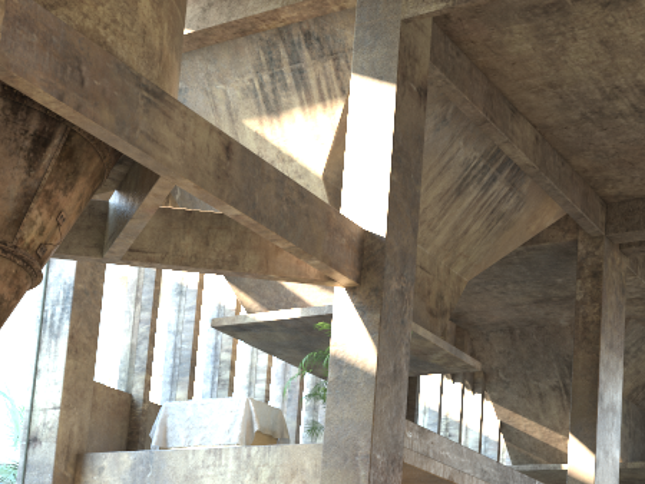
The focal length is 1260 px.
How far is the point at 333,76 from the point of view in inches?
641

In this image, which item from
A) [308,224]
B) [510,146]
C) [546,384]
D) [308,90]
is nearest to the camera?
[308,224]

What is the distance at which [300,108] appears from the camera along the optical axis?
16633 mm

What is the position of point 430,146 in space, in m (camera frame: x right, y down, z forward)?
(1.47, -1.26, 17.85)

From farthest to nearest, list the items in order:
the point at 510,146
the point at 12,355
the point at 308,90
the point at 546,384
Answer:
1. the point at 12,355
2. the point at 546,384
3. the point at 510,146
4. the point at 308,90

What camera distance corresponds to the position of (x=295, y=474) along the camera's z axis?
14101 mm

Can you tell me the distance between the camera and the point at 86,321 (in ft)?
54.1

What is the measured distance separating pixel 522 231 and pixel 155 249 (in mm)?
8276

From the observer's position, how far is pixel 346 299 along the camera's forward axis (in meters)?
14.1

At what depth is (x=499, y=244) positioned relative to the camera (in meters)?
20.3

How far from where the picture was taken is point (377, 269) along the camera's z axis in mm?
13976

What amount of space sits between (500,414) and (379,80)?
13818 millimetres

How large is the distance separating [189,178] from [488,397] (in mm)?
16983

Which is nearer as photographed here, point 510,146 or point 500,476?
point 500,476

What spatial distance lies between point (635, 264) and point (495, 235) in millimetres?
3659

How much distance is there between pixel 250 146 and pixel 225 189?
204 inches

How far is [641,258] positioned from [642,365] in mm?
4388

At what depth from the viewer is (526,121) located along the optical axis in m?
18.4

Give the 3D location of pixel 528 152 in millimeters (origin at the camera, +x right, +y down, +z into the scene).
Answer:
(2860, -1201, 18317)

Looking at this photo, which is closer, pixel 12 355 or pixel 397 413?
pixel 397 413

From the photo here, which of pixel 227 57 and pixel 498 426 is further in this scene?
pixel 498 426

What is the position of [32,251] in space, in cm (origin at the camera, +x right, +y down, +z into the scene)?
(-262, 8, 1145)

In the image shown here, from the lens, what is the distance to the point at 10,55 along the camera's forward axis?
9.82 m
